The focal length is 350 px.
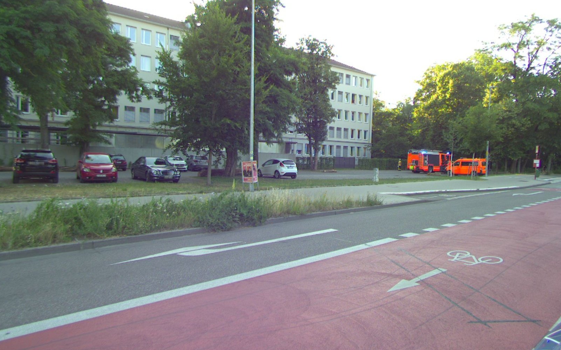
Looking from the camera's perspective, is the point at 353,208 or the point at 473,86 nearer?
the point at 353,208

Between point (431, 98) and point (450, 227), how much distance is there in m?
58.5

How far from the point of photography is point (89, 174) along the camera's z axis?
57.9 ft

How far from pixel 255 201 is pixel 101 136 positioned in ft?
84.7

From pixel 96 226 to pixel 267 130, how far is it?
17365 millimetres

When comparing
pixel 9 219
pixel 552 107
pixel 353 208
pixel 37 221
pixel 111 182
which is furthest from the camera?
pixel 552 107

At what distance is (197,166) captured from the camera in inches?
1316

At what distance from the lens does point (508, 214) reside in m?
10.6

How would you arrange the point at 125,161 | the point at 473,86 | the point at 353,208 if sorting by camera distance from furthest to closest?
the point at 473,86 > the point at 125,161 > the point at 353,208

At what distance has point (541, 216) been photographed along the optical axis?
10164 mm

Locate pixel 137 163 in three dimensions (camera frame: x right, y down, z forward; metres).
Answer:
(-8.61, -0.64, 20.87)

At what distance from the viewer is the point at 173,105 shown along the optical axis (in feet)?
55.2

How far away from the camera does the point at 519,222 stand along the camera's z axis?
9.11 meters

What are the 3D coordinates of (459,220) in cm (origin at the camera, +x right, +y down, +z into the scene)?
(479, 117, 944)

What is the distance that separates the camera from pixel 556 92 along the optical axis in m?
45.4

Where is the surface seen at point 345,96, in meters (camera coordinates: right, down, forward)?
(12.04, -13.87, 64.02)

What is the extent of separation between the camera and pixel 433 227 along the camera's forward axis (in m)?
8.38

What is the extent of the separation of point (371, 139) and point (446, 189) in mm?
49982

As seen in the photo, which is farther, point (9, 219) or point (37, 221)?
point (37, 221)

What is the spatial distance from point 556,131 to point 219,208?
57.1m

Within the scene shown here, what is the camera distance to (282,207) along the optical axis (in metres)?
9.67

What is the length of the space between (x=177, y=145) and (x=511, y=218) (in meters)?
13.2

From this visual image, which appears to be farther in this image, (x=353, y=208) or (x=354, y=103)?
(x=354, y=103)
